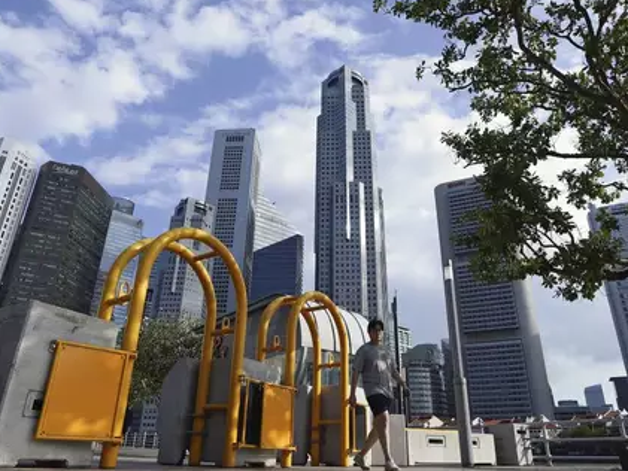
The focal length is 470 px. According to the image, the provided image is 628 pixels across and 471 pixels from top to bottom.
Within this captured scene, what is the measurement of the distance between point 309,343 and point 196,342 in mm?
18714

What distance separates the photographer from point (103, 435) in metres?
5.33

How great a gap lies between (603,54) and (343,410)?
25.8 feet

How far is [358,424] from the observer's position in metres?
9.41

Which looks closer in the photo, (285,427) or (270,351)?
(285,427)

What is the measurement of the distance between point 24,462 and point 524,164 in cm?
874

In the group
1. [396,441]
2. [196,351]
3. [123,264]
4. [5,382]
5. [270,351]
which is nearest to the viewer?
[5,382]

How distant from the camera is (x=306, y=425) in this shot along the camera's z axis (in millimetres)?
9288

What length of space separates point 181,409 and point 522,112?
8.66 m

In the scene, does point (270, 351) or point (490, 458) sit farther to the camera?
point (490, 458)

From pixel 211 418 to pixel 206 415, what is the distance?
79 mm

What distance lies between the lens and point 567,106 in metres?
9.56

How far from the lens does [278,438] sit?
7392mm

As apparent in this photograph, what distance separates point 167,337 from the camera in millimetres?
31370

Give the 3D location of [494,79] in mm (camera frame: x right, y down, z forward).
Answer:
(3625, -3120, 9128)

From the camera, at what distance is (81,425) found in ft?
17.1

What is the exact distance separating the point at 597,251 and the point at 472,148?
3.15m

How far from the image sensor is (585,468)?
31.2 ft

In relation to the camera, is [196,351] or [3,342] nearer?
[3,342]

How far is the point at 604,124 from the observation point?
9282 millimetres

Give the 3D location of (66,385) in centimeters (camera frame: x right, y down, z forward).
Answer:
(-258, 157, 518)

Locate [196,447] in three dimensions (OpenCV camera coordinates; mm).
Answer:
(-1657, 3025, 6940)

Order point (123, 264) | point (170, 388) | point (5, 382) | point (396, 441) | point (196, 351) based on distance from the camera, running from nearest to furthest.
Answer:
point (5, 382)
point (123, 264)
point (170, 388)
point (396, 441)
point (196, 351)
